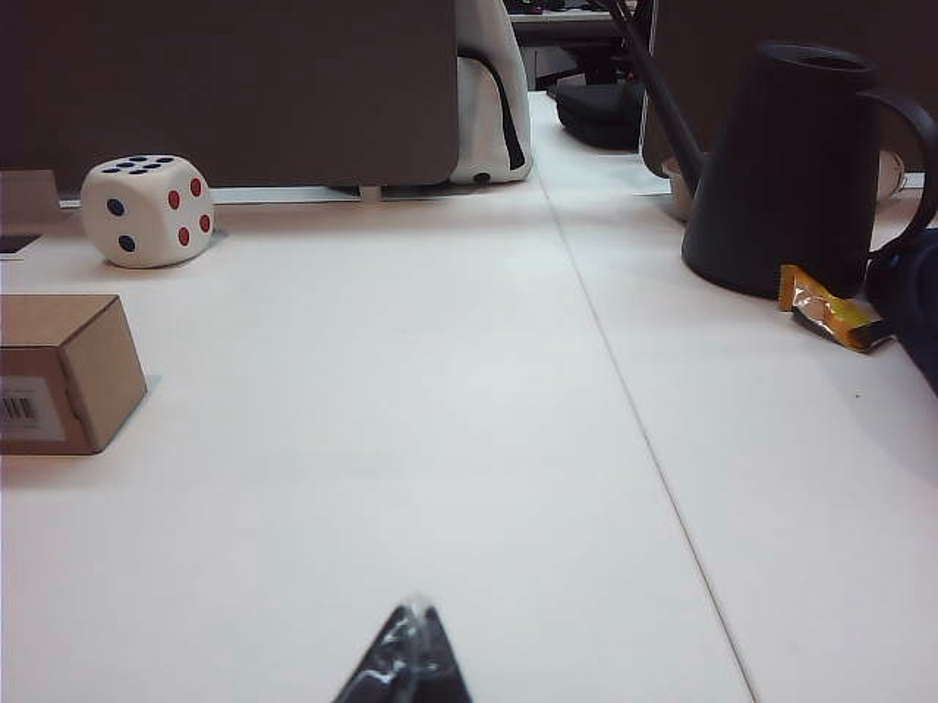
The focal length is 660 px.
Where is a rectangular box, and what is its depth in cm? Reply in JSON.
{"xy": [74, 384], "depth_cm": 34.5}
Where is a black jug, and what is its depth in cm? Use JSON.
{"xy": [783, 191], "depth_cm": 49.3}
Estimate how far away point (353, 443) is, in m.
0.370
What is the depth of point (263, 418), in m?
0.392
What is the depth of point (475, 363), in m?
0.444
